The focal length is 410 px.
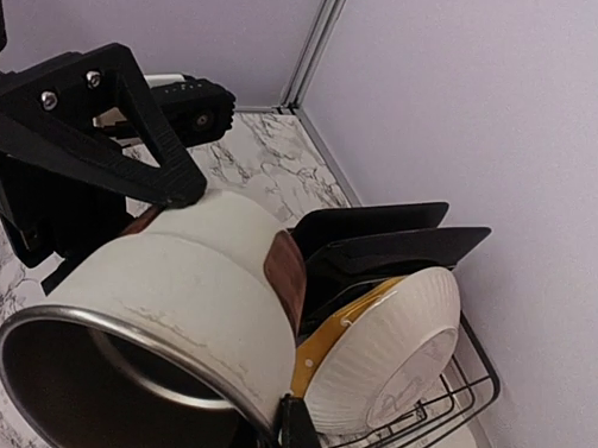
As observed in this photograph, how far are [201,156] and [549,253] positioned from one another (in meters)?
0.51

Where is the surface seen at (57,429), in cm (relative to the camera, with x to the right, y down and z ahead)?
(-6.9, 6.1, 9.4)

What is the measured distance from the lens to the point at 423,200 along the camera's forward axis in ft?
1.91

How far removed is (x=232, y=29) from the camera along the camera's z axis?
67.6 cm

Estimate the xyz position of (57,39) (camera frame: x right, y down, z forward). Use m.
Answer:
(-0.384, -0.298, 0.533)

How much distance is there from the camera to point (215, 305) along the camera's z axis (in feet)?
0.27

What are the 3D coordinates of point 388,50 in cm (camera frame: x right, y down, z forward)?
(14.7, -27.5, 60.6)

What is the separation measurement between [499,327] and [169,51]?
0.68m

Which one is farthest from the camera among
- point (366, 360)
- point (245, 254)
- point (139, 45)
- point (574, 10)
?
point (139, 45)

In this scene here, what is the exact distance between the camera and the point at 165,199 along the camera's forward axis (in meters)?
0.12

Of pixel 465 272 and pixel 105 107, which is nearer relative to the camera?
pixel 105 107

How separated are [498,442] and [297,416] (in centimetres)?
53.6

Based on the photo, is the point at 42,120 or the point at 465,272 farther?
the point at 465,272

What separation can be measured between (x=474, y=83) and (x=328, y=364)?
1.288 ft

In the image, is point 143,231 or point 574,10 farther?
point 574,10

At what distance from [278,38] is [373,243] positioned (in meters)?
0.58

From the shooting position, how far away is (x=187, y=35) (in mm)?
646

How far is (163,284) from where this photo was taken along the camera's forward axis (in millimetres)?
81

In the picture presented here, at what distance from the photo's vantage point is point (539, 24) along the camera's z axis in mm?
383

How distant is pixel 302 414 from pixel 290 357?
1.7 centimetres

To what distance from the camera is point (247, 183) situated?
61.5cm

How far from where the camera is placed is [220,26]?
66.2 cm

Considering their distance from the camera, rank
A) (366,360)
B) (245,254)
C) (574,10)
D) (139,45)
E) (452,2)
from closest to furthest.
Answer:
(245,254) < (366,360) < (574,10) < (452,2) < (139,45)
